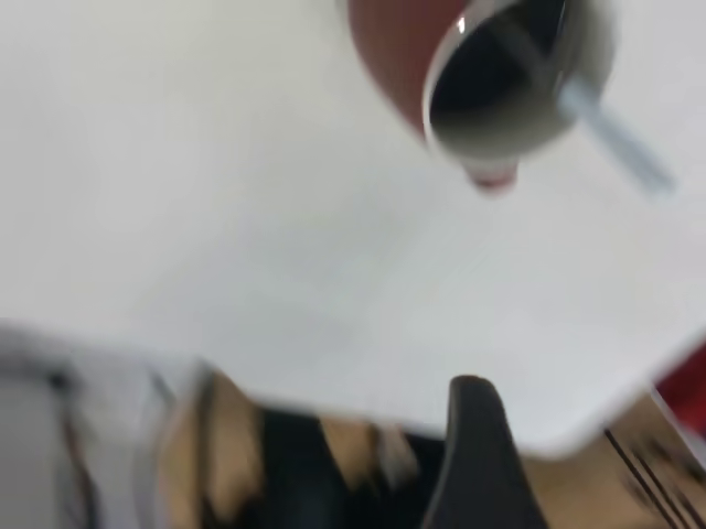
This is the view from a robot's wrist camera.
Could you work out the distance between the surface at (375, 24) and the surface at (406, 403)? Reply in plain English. approx 36.1cm
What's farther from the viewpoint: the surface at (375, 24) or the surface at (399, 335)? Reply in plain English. the surface at (399, 335)
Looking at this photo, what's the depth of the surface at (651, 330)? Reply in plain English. That's 61.3cm.
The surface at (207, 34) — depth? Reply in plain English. 30.5cm or so.
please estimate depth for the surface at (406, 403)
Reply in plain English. That's 56.8cm.
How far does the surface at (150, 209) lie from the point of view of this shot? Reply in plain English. Roughly 36.2cm.
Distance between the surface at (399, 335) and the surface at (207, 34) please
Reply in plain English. Straight line: 27.0cm.
